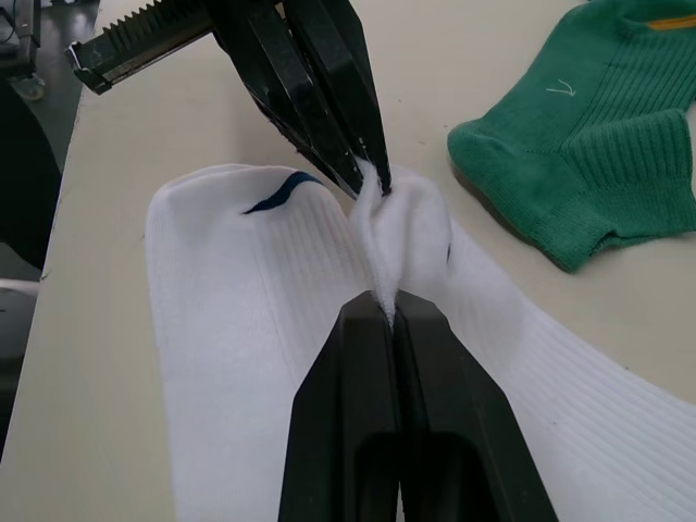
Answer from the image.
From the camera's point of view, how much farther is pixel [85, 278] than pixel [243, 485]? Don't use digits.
Four centimetres

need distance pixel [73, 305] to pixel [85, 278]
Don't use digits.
One centimetre

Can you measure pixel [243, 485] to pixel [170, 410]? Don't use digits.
Three centimetres

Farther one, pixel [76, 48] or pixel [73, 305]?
Pixel [73, 305]

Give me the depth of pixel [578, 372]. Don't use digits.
Fourteen centimetres

